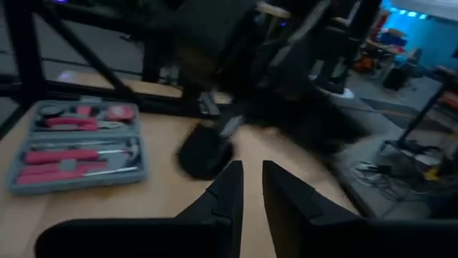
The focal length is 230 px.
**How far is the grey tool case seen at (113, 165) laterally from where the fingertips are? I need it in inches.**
left: 8.9 inches

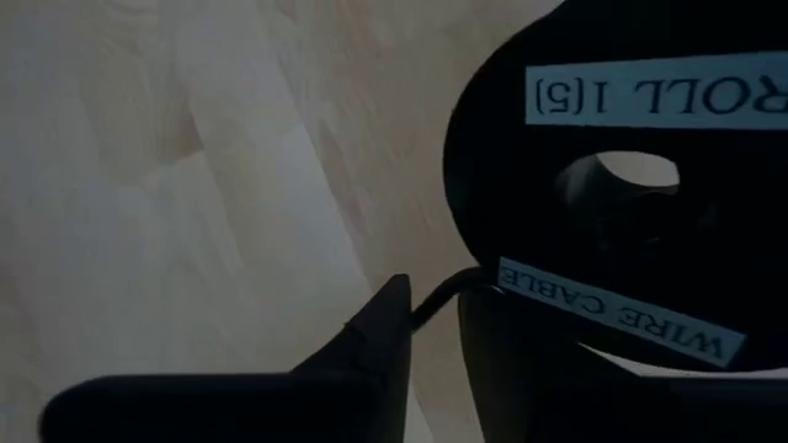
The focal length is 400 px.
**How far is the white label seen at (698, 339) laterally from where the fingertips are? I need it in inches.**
right: 1.6 inches

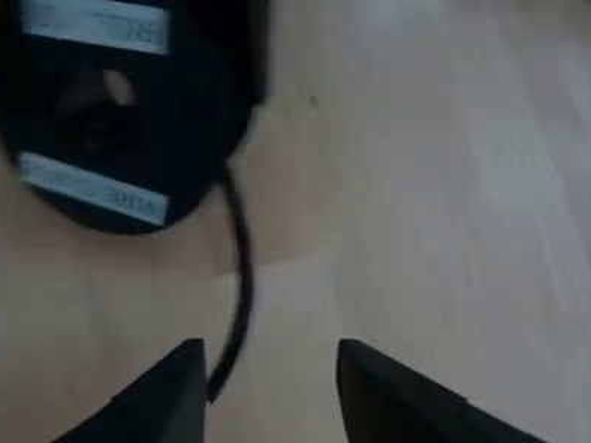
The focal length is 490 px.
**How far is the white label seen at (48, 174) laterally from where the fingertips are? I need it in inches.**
left: 2.4 inches

